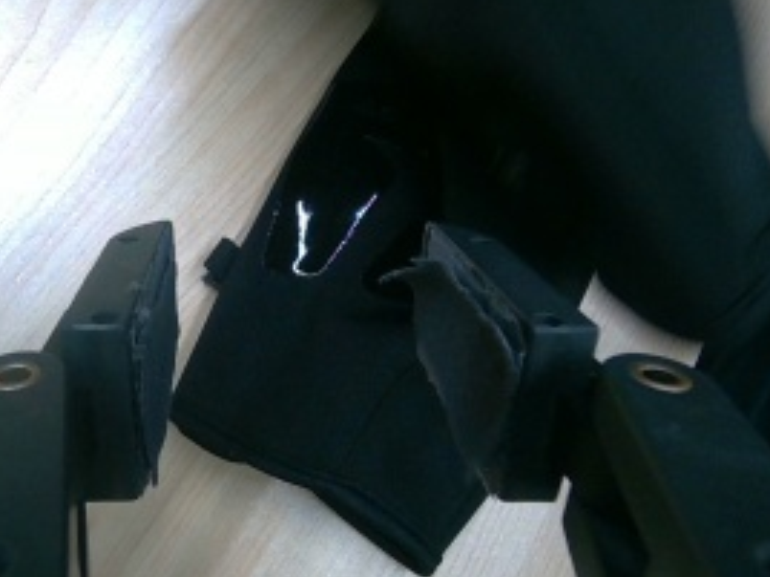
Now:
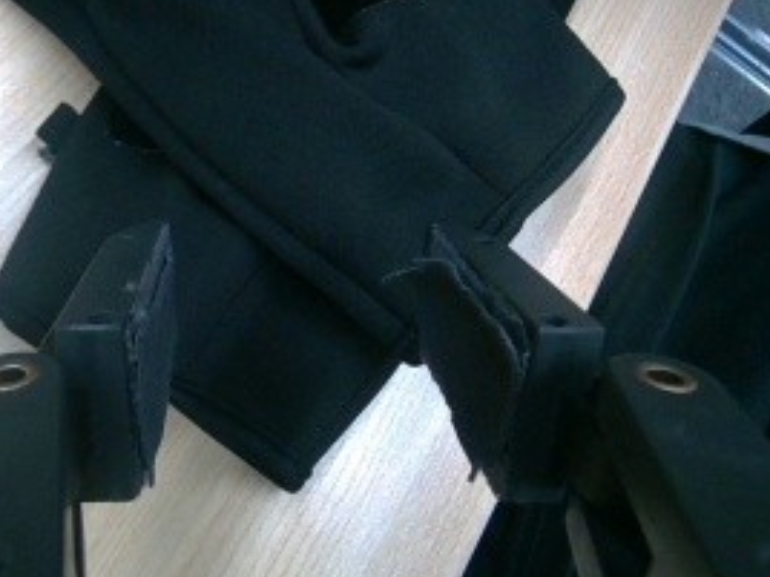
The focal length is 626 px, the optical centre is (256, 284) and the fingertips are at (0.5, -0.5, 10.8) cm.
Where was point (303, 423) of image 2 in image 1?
[434, 510]
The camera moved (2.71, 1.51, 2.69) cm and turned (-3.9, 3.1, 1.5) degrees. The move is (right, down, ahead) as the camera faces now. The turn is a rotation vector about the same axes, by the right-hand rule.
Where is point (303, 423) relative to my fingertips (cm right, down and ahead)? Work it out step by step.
In image 1: (434, 510)
Lens distortion: small
Without the rotation = (434, 510) rotated by (3.9, -3.1, -1.5) degrees = (400, 456)
Shift in x = 400 - 303 = 97 px
Pixels from centre = 400 - 256 = 144 px
Depth = (focal length × move right - pixels from centre × move ahead) / shift = (626 × 2.71 - 144 × 2.69) / 97 = (1696.46 - 387.36) / 97 = 1309.1 / 97 = 13.5 cm
Right of the camera = (x - centre x) × depth / focal length = (303 - 256) × 13.5 / 626 = 1.0 cm
Down from the camera = (y - centre y) × depth / focal length = (423 - 284) × 13.5 / 626 = 3.0 cm
From the fingertips = (right, down, depth) - fingertips = (1.0, 3.0, 13.5) - (0.5, -0.5, 10.8) = (0.5, 3.5, 2.7) cm
If I closed now, would that point be between the fingertips? no
